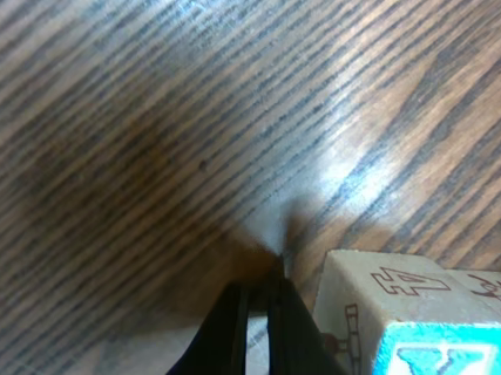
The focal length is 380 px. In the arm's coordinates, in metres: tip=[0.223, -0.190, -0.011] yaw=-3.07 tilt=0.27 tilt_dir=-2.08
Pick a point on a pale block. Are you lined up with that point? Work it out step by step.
Pale block: at (391, 299)
Spot straight below the gripper: (246, 295)
Error right in the picture: about 0.026 m
Error up in the picture: about 0.011 m
Picture right, in the arm's axes = (cos(yaw), sin(yaw)) = (cos(-3.07), sin(-3.07)) = (-0.997, -0.072)
Picture up, in the arm's axes = (-sin(yaw), cos(yaw)) = (0.072, -0.997)
Move = error right * picture right + error up * picture up = 0.026 * (-0.997, -0.072) + 0.011 * (0.072, -0.997) = (-0.025, -0.013) m
Target = tip + move = (0.223, -0.190) + (-0.025, -0.013) = (0.198, -0.203) m
Length of the move = sqrt((-0.025)^2 + (-0.013)^2) = 0.028 m
Lined up (within 0.02 m)? 0.028 >= 0.02, so no
